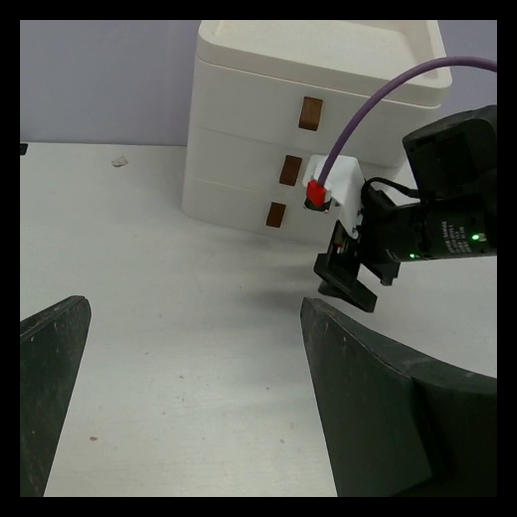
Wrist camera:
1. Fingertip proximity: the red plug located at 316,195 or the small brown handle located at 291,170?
The red plug.
